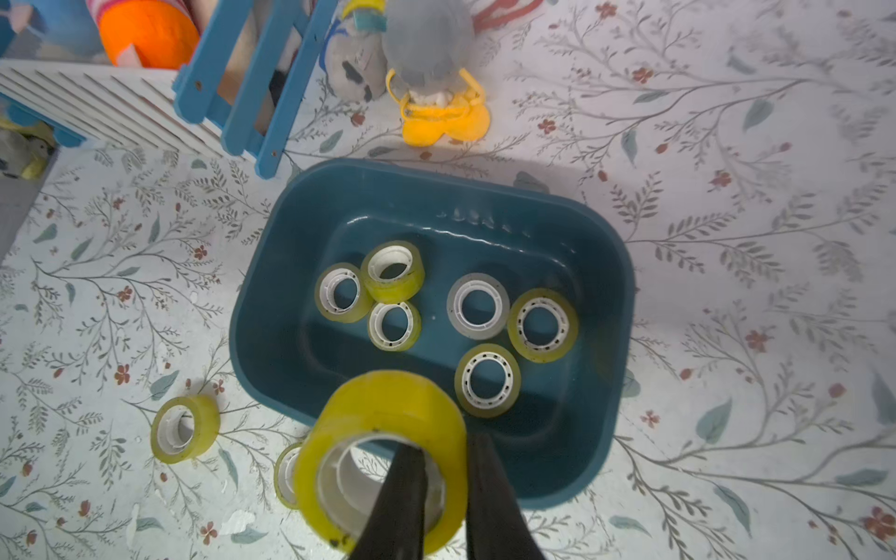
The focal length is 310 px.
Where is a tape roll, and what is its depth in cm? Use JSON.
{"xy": [188, 418], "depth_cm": 27.8}
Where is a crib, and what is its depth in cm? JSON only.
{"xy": [101, 103], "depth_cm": 29.0}
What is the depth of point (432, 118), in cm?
29.4
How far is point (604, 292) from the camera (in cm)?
20.2
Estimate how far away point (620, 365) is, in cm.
16.6
